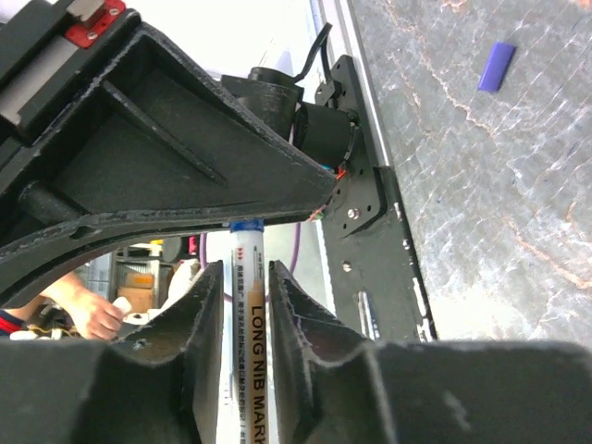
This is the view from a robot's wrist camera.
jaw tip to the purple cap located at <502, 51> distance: 240 millimeters
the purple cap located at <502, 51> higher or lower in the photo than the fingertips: higher
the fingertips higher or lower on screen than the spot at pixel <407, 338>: higher
